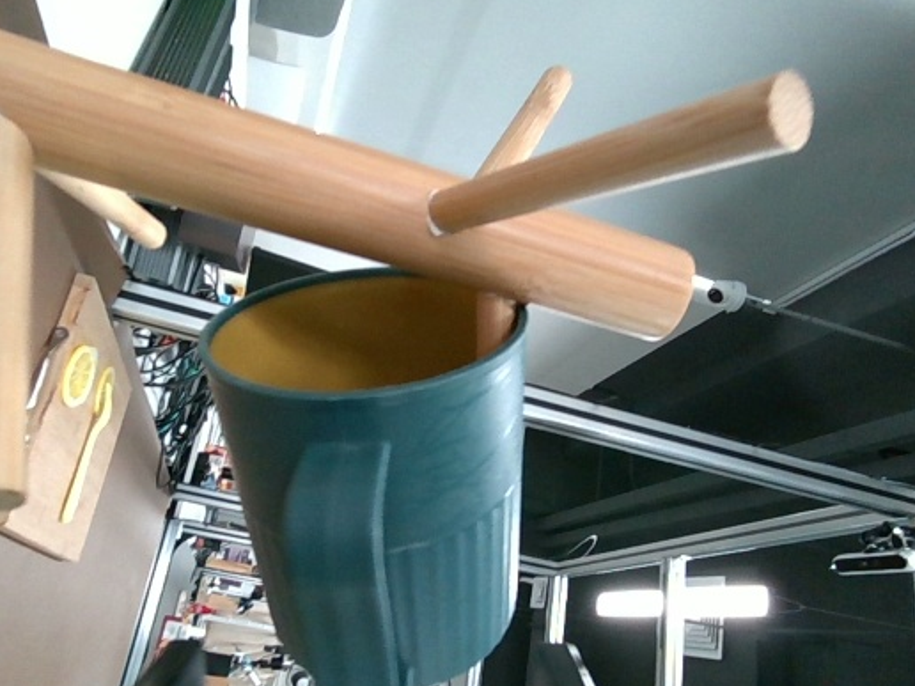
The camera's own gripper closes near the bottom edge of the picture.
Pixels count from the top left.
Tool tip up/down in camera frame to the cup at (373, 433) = Up
